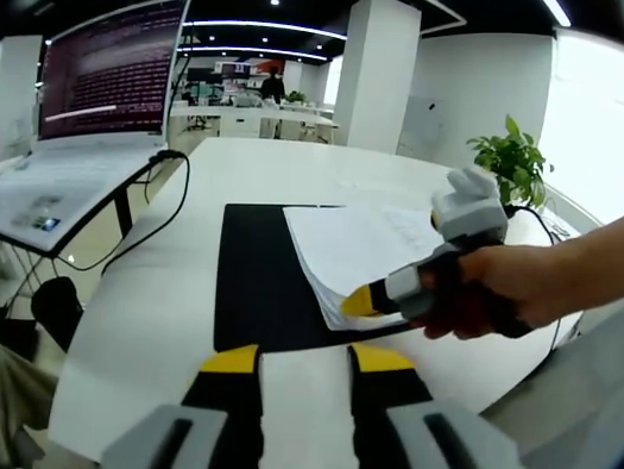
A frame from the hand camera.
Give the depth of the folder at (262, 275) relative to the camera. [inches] about 12.3in
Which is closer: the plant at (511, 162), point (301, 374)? point (301, 374)
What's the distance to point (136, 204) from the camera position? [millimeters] about 1871mm
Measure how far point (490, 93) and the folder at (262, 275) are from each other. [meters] about 3.323m
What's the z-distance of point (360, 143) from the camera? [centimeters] about 292.5cm
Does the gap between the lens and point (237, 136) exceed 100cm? yes
